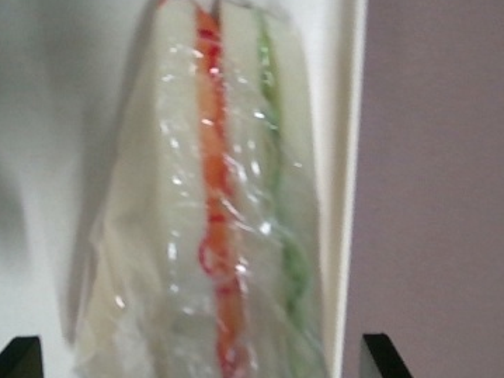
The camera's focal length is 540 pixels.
Measured in the wrist cam image, the sandwich located at 221,281's vertical distance from the end effector's aim line is 2 cm up.
